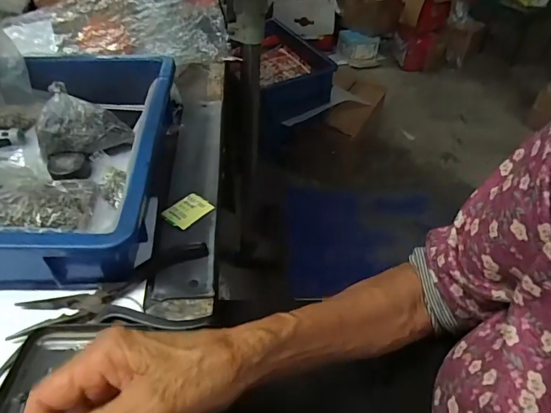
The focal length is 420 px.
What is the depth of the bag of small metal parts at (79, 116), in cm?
46.8
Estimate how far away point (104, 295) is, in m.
0.34
